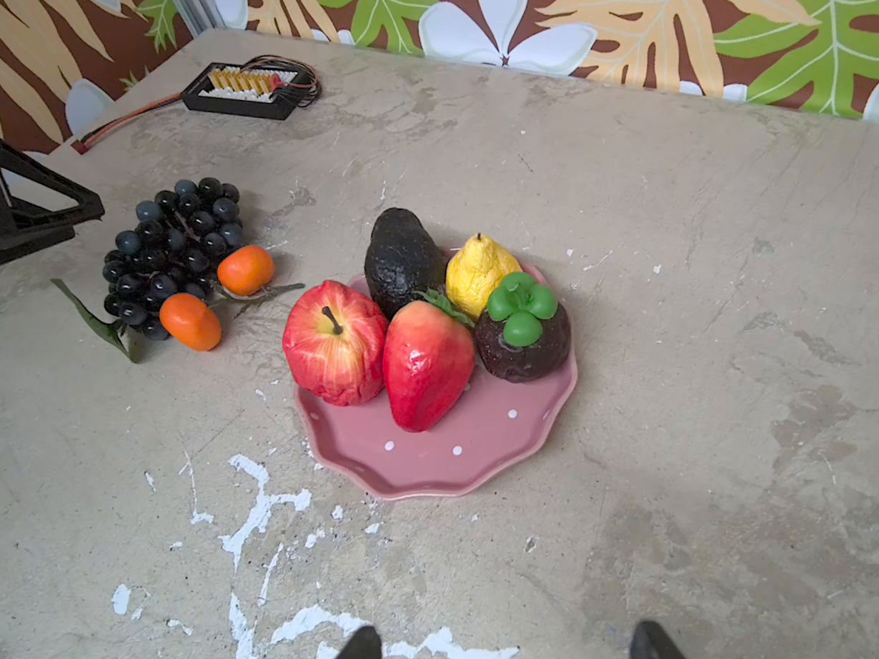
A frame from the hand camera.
**Question:** If the fruit bowl at 492,431 were picked up and set down at the red apple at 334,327, which way would it have moved across the image: left or right?
**Answer:** left

**Question:** Would the red apple be narrow enough for fingers opened to 12 centimetres?
**Answer:** Yep

**Question:** Vertically in the frame, which direction is the red apple from the fruit bowl at 492,431: down or up?
**Answer:** up

